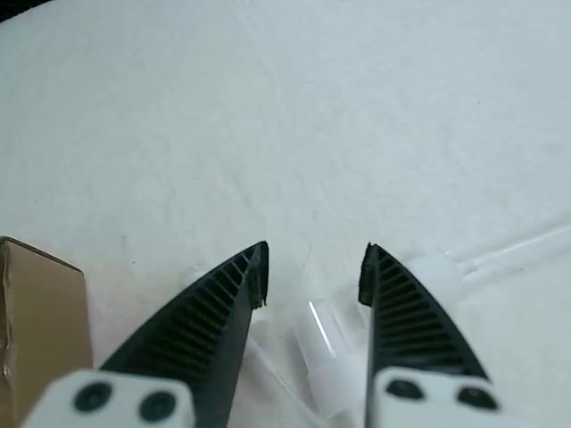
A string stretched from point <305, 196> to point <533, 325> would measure 0.118 metres.
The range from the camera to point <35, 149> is 0.268 metres.
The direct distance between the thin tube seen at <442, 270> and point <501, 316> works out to 0.030 metres.
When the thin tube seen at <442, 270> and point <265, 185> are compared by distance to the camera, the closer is the thin tube seen at <442, 270>.
